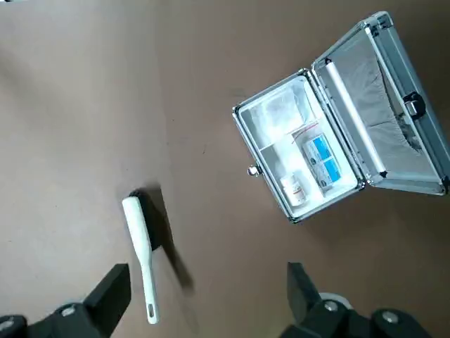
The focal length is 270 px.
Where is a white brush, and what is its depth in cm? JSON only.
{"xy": [131, 205], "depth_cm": 60.0}
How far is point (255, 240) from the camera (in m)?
0.642
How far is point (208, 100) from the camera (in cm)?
61.3
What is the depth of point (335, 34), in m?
0.590
